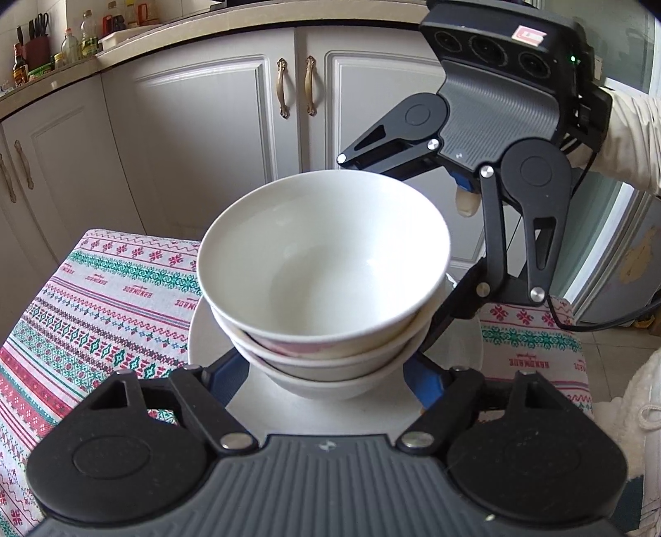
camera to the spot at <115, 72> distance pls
Roughly 22.5 inches from the viewpoint.
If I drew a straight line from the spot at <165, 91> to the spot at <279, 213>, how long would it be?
My estimate is 30.0 inches.
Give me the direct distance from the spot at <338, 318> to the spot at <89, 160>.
My estimate is 37.9 inches.
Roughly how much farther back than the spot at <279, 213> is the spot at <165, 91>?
Around 18.1 inches deeper.
